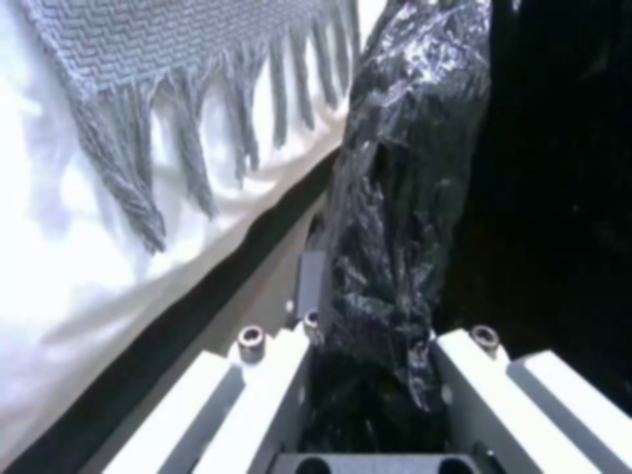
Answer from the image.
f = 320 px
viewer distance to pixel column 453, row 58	9.2 centimeters
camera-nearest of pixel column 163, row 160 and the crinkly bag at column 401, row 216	the crinkly bag at column 401, row 216
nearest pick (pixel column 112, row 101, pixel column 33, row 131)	pixel column 33, row 131
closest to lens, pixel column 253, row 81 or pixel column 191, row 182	pixel column 191, row 182
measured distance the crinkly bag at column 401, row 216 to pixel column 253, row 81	27.5 centimeters
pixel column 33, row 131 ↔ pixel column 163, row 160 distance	8.1 centimeters
